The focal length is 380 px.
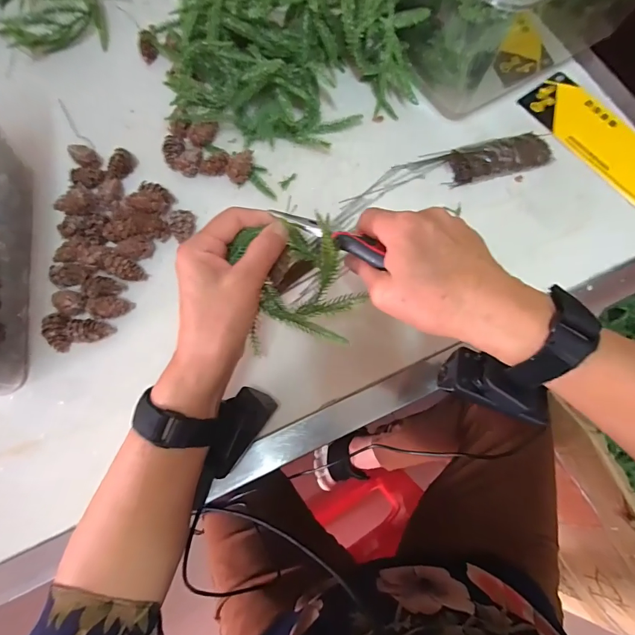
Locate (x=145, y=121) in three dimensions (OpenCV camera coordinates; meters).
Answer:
(-0.199, -0.227, 0.439)

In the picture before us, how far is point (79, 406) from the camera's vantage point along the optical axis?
1.146 ft

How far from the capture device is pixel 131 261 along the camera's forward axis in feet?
1.19

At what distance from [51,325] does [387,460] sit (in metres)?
0.65

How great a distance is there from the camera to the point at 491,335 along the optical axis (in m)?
0.22

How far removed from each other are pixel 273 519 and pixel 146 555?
0.24m

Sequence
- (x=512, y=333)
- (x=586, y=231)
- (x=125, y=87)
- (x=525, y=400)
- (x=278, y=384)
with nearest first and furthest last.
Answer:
(x=512, y=333), (x=525, y=400), (x=278, y=384), (x=586, y=231), (x=125, y=87)

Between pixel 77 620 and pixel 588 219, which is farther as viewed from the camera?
pixel 588 219

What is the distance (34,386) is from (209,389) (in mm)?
194

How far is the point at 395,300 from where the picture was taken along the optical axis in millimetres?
240

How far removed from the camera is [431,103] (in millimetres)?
442

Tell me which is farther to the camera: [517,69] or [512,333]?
[517,69]

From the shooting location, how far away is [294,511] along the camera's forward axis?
51.8cm

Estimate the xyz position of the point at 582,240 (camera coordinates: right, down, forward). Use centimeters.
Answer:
(27.7, -8.1, 39.7)

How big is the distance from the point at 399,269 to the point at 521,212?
0.26 m

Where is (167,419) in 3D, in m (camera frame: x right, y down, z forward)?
(-0.100, 0.068, 0.254)

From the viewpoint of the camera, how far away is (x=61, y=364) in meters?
0.35

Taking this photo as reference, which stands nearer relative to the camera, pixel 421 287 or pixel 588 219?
pixel 421 287

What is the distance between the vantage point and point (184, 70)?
0.40m

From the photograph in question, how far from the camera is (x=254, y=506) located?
50.6 centimetres

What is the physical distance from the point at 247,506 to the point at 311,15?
601 mm

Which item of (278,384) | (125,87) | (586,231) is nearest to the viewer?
(278,384)

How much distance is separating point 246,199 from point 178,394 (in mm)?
237
